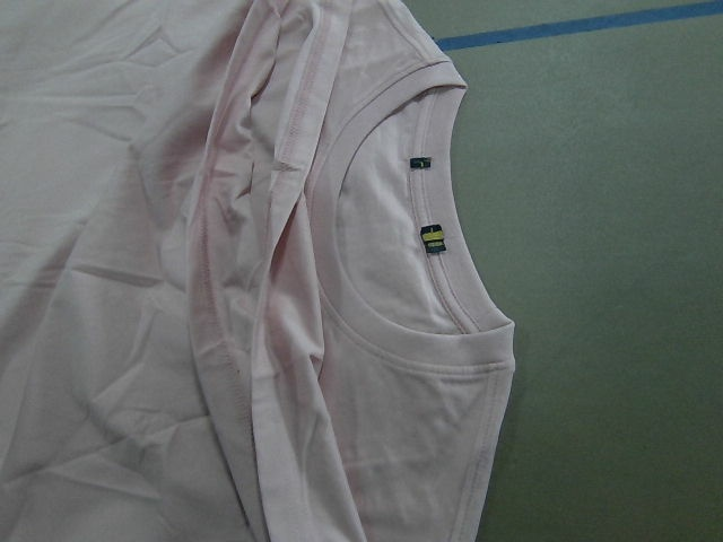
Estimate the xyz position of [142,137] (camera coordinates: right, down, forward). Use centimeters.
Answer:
(-14.0, -8.4, 33.3)

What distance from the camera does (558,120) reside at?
310 millimetres

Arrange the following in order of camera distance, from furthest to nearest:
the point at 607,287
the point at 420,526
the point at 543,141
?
the point at 543,141 > the point at 607,287 > the point at 420,526

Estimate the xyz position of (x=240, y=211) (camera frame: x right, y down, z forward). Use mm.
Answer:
(-75, -35, 320)

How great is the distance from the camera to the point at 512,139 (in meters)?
0.311

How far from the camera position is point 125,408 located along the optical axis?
294mm

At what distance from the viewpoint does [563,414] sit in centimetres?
25.9

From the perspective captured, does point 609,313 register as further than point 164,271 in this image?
No

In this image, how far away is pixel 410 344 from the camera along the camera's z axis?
0.281m

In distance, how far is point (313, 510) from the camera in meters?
0.260

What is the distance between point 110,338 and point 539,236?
0.254 m

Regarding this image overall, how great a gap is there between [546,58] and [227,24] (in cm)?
21.5

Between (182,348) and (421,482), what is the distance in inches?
5.99

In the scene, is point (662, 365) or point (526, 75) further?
point (526, 75)

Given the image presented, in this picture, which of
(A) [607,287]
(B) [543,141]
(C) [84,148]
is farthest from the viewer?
(C) [84,148]

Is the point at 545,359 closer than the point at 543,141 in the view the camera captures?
Yes

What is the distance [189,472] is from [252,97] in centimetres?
23.5

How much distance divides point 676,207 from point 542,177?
7.1 centimetres

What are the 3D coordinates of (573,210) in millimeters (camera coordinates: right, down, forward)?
(117, -33, 291)

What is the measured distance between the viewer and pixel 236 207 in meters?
0.321

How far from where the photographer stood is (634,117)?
0.302 metres

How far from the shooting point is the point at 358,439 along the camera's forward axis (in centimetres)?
27.2

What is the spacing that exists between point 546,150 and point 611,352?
12.0 centimetres
